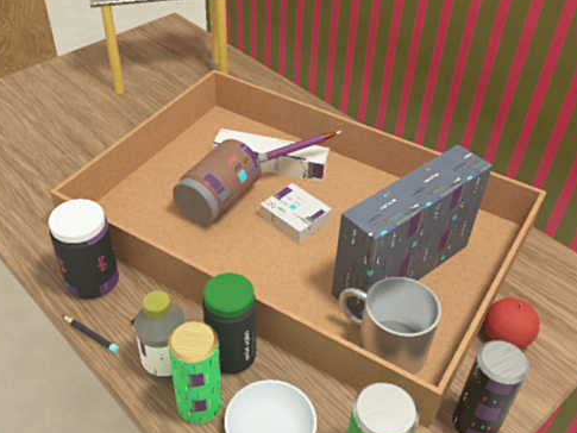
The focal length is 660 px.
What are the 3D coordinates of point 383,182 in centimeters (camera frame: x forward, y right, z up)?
(109.5, 15.6, 5.6)

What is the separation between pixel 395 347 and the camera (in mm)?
783

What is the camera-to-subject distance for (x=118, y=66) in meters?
1.23

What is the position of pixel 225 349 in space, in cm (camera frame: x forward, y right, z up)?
(78.1, -7.5, -15.7)

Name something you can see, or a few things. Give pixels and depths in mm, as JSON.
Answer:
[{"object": "bowl", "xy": [270, 421], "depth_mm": 775}, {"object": "jar", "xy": [232, 319], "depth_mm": 746}, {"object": "box", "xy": [295, 213], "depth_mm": 994}]

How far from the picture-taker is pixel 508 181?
997mm

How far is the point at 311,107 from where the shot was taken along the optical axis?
3.668 ft

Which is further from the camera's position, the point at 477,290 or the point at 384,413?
the point at 477,290

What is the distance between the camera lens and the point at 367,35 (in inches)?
48.71

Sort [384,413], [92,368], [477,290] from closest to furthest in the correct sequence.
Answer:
[384,413] → [92,368] → [477,290]

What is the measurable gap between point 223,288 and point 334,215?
0.33 metres

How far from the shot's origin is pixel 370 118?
1.33 meters

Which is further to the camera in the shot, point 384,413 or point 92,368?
point 92,368

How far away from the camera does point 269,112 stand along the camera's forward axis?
1.18 m

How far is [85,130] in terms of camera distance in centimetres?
117.7

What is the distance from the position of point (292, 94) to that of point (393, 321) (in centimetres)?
56.0

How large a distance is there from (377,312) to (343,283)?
5.8cm

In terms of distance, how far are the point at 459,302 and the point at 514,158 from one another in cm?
32.9
